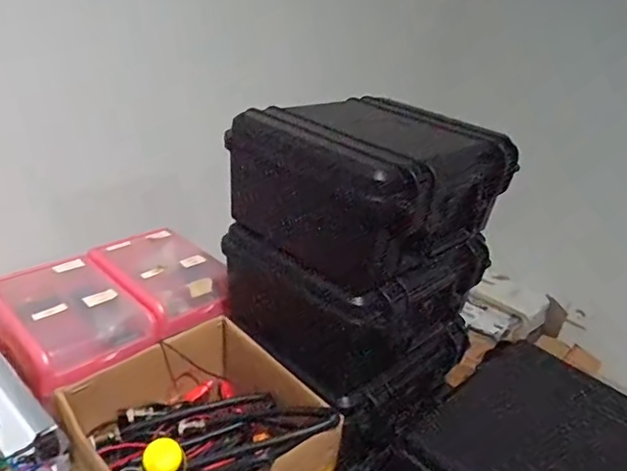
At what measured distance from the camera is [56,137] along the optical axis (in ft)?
2.616

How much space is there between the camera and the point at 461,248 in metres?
0.590

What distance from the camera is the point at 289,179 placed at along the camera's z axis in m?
0.542

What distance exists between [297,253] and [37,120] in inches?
19.40

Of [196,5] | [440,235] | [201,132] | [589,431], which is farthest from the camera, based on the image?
[201,132]

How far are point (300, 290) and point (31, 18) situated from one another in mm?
554

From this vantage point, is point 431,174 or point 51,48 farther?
point 51,48

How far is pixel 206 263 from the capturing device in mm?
715

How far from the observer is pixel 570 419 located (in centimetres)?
63.9

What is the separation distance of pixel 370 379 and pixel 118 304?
0.306 meters

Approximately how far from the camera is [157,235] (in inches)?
30.15

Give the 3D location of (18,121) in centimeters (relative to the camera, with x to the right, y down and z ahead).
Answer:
(-43.8, -16.9, 78.4)

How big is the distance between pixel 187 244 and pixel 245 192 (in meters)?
0.213

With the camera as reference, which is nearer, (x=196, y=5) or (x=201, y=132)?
(x=196, y=5)

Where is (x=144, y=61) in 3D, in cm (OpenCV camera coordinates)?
(-24.1, -24.9, 75.4)

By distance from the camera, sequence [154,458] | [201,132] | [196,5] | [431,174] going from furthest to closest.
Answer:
[201,132]
[196,5]
[431,174]
[154,458]

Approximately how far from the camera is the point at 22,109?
778mm

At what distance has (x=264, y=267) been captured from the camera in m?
0.591

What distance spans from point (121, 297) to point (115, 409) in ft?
0.431

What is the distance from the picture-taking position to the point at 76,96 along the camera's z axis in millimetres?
780

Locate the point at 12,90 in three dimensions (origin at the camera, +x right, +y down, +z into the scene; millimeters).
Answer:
(-440, -211, 769)

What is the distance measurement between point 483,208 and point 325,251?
0.637ft
